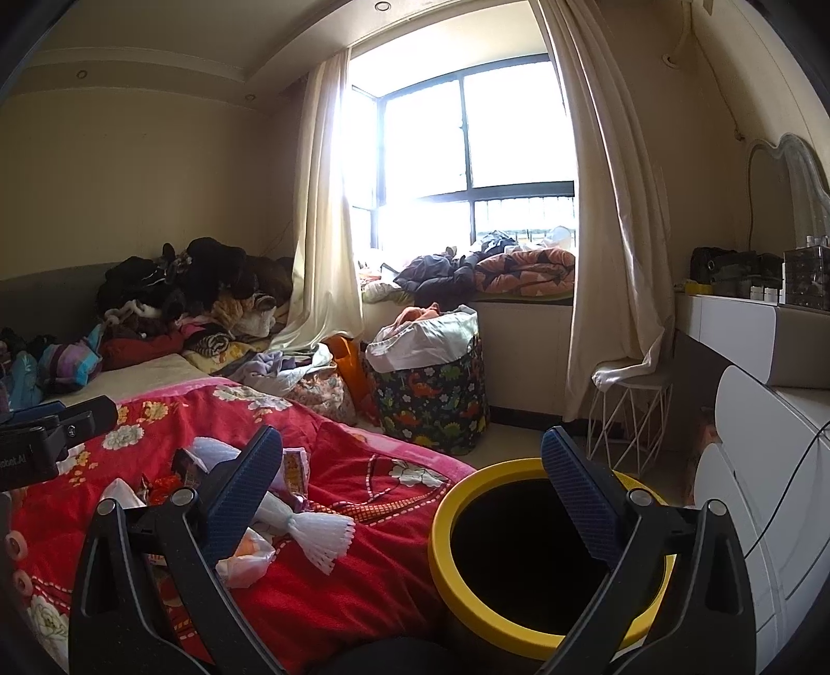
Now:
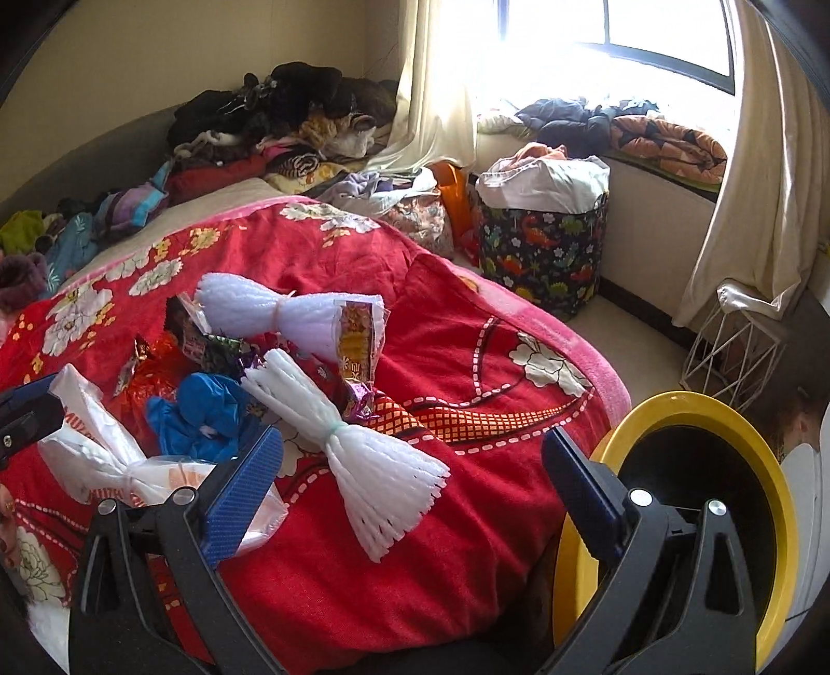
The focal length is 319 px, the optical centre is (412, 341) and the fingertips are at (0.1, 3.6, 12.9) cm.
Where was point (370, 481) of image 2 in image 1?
[316, 533]
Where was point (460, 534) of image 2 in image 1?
[374, 564]
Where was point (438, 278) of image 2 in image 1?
[337, 436]
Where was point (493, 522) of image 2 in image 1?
[393, 557]
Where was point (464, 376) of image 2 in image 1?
[362, 490]
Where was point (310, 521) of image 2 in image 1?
[285, 567]
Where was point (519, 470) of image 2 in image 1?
[403, 529]
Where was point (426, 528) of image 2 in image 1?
[352, 561]
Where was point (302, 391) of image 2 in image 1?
[269, 498]
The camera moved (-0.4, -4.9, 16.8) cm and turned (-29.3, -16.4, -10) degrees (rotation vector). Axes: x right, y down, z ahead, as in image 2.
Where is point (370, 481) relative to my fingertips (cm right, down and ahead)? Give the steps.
Match in image 1: (316, 533)
Lens distortion: too large to triangulate
Depth ≈ 14.5 cm
Right of the camera ≈ -2.1 cm
Down from the camera ≈ 6.9 cm
Offset = (right, down, depth) − fingertips = (-2.1, 6.9, 14.5) − (0.1, 3.6, 12.9) = (-2.2, 3.3, 1.6) cm
Would closing now pinch that exact spot? no
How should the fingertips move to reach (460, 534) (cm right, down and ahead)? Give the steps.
Match in image 1: (374, 564)
Lens distortion: too large to triangulate
Depth ≈ 15.6 cm
Right of the camera ≈ 2.7 cm
Down from the camera ≈ 11.0 cm
Offset = (right, down, depth) − fingertips = (2.7, 11.0, 15.6) − (0.1, 3.6, 12.9) = (2.6, 7.4, 2.7) cm
Would closing now pinch that exact spot? no
